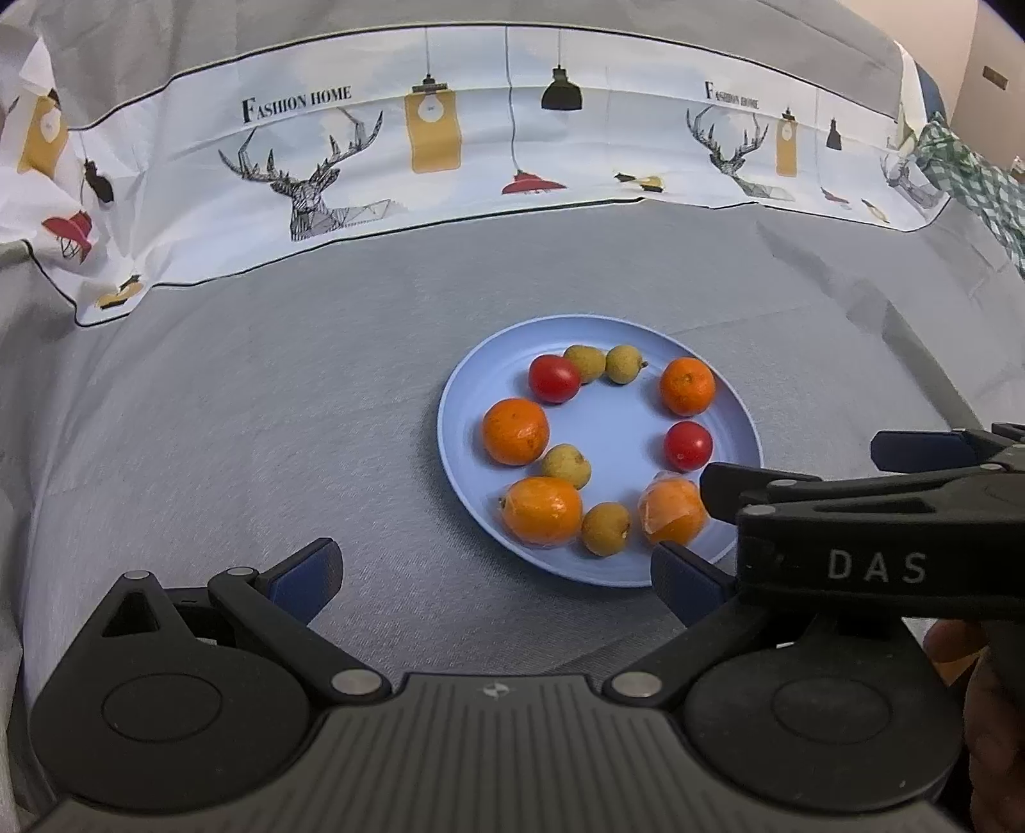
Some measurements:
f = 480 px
What's the actual width across the red tomato at pixel (553, 374)? (Unit: inches) Number only. -> 1.3
What's the orange at pixel (542, 510)'s width? (Unit: inches) Number only. -> 1.7
Need to know the nearer one: the orange at pixel (542, 510) or the plate. -> orange
The red tomato at pixel (553, 374) or the small yellow fruit at pixel (564, 464), which one's closer? -> small yellow fruit
Any idea how far the orange at pixel (542, 510) is from the plate at pixel (617, 426)? (Unit: inches) Number only. -> 3.9
